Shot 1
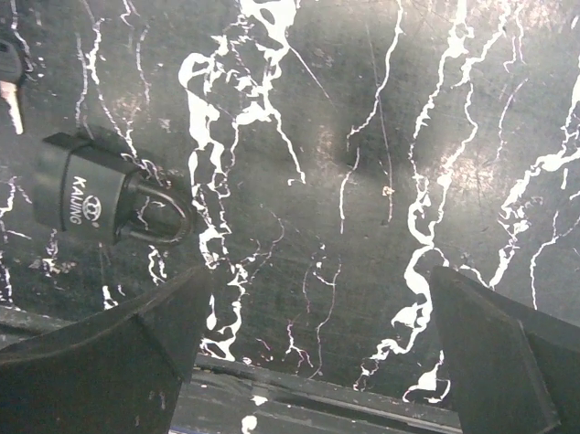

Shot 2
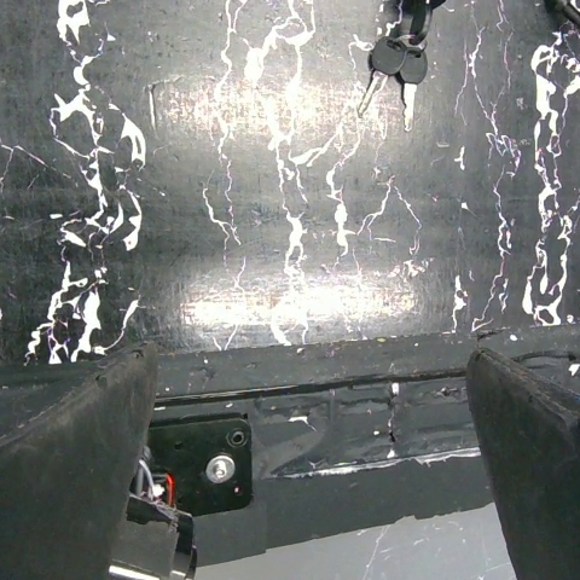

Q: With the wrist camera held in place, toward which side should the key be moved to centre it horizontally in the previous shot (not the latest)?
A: right
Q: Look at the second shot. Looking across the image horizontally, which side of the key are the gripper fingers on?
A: left
